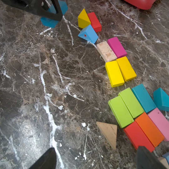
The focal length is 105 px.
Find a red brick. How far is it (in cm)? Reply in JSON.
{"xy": [94, 21], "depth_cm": 31.0}
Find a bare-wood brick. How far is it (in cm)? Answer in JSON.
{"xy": [106, 51], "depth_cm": 27.6}
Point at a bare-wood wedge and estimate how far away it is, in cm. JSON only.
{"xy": [108, 133], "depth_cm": 19.4}
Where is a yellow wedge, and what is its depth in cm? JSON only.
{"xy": [83, 19], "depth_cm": 29.0}
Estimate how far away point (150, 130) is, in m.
0.215
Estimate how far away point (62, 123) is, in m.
0.224
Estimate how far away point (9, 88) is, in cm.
24.2
